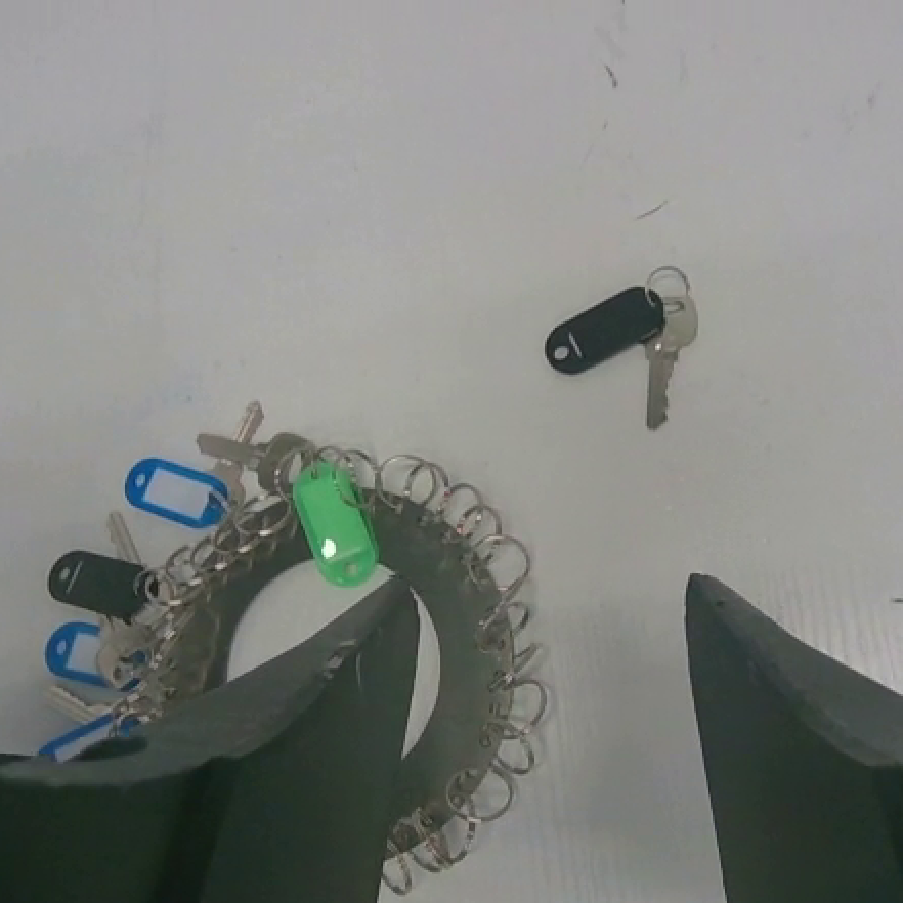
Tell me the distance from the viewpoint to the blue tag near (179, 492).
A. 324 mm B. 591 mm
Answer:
A.
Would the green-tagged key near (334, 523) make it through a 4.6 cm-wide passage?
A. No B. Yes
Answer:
B.
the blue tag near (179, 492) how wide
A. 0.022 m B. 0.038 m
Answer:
A.
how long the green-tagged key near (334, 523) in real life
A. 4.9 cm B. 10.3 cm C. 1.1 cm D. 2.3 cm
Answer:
A.
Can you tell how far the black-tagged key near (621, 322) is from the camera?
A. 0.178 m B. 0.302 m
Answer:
B.
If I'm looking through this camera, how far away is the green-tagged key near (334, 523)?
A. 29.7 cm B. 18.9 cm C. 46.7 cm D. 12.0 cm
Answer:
A.
